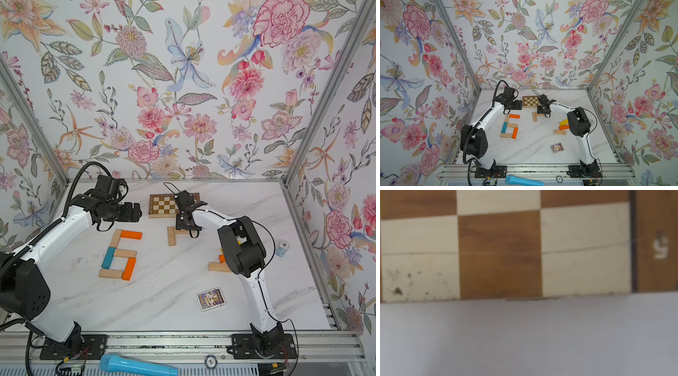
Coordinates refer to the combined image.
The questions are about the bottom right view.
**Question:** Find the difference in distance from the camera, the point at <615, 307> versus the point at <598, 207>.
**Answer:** Around 1.1in

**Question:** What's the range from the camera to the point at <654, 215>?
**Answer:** Around 3.2in

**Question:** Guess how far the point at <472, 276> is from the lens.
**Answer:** Around 2.8in

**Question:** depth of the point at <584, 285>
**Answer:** Around 3.0in

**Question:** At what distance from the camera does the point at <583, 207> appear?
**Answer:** Around 3.1in

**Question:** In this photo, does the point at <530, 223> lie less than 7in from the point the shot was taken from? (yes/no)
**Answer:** Yes

